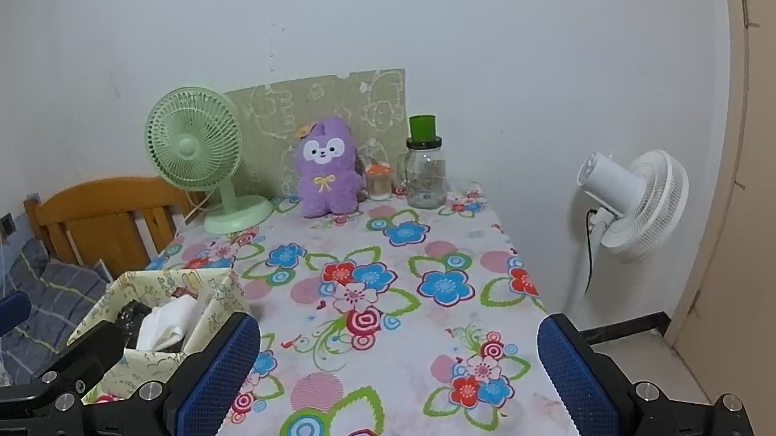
How much is the width of the purple plush toy? -> 12.8 cm
How far back from the lens is the white fan @ 641,197? -> 65.5 cm
what is distance of the green desk fan @ 194,135 to the camera -> 56.2 cm
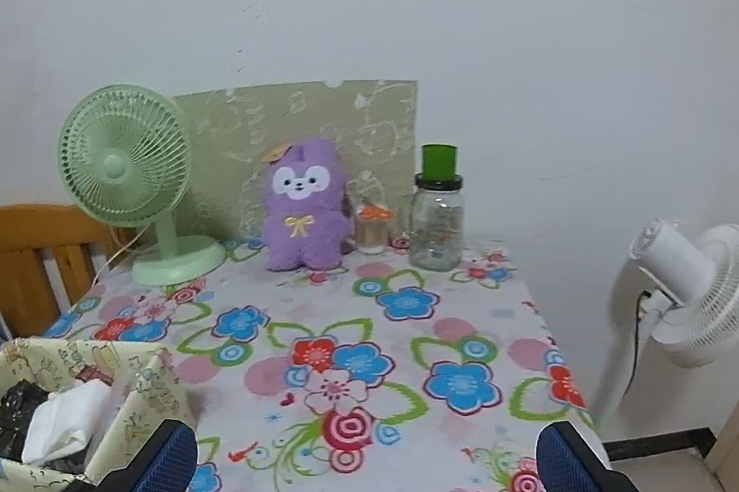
How far back from the lens is the purple plush toy? -> 64.2 cm
what is distance of the green desk fan to the camera -> 48.6 cm
